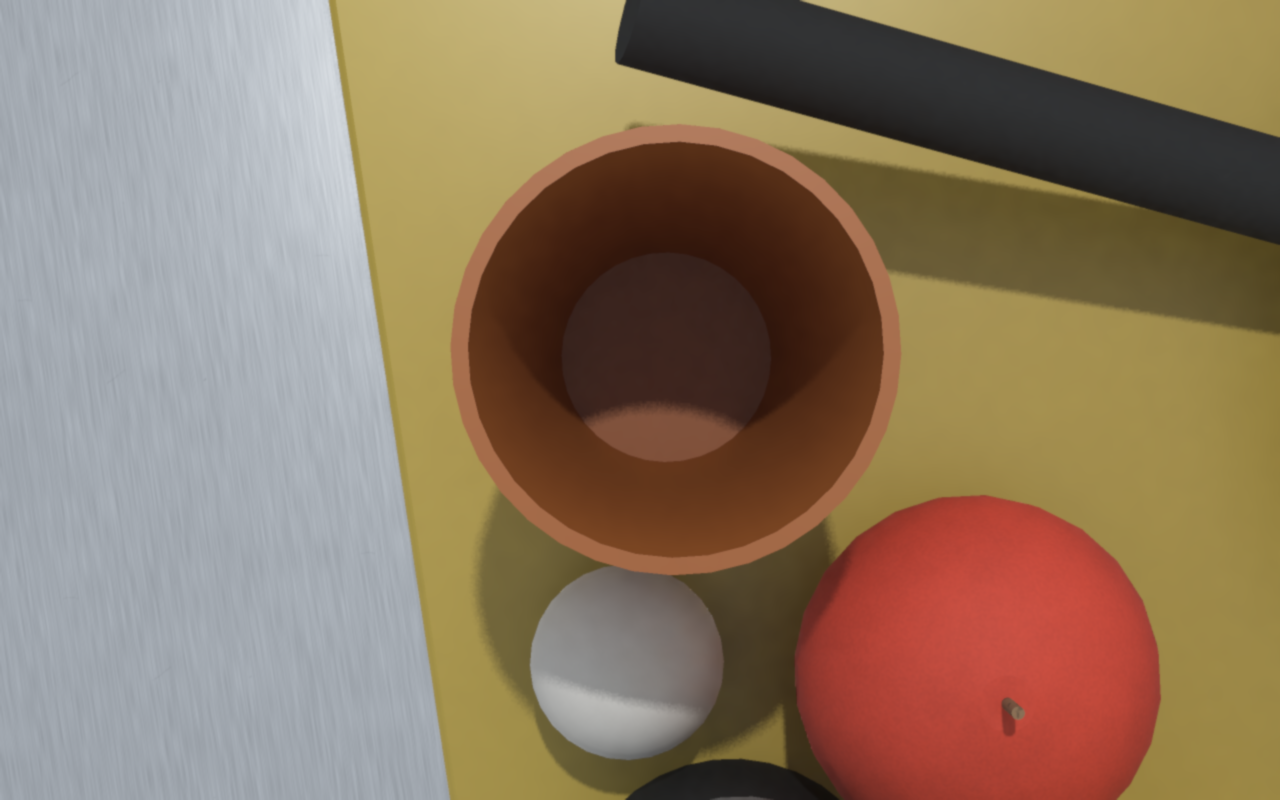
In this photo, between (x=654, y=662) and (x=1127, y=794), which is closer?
(x=654, y=662)

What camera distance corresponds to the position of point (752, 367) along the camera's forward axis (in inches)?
16.94

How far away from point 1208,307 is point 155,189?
0.76 metres

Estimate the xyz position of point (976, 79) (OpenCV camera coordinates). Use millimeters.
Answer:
(67, -64, 371)

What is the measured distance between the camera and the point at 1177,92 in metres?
0.43

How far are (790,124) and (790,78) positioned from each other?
0.223ft

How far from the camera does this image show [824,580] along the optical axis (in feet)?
1.31

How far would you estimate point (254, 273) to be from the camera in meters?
1.06

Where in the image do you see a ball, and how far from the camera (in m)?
(626, 663), 0.392 m

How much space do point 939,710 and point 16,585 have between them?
0.81 meters

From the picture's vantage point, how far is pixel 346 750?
3.500 feet

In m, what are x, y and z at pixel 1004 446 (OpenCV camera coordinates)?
(0.085, 0.011, 0.435)

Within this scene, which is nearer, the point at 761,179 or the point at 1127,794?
the point at 761,179

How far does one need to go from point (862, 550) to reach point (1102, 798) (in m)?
0.07

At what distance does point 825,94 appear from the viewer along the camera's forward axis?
368mm

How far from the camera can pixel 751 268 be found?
0.41 m

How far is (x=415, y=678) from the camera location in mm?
1066
